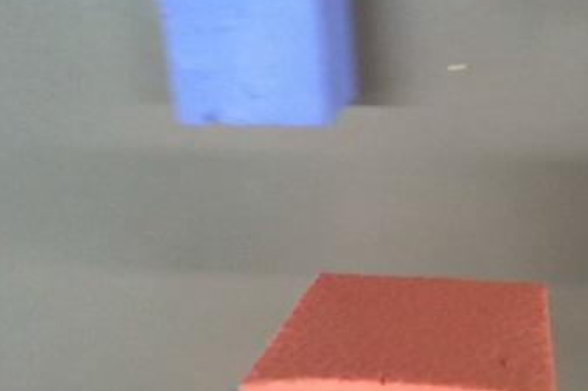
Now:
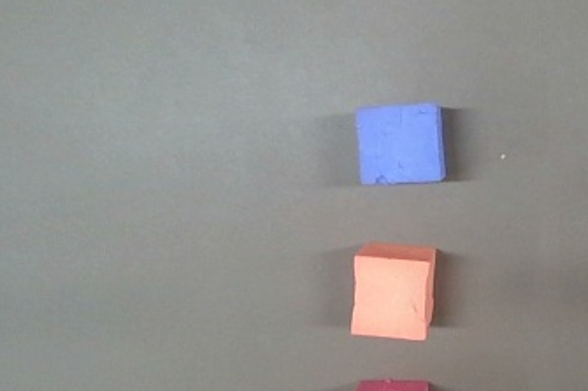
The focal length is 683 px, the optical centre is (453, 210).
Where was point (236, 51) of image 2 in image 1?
out of view
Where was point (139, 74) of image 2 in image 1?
out of view
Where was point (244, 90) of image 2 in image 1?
out of view
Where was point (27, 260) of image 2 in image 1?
out of view
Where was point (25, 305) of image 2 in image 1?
out of view
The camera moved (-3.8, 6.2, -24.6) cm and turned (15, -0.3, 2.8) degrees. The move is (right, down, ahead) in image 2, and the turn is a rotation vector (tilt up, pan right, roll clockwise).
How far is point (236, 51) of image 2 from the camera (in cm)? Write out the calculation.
Match in image 1: out of view, so can't triangulate
Depth ~ 56.8 cm
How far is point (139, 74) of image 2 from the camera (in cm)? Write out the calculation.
Match in image 1: out of view, so can't triangulate
Depth ~ 57.4 cm
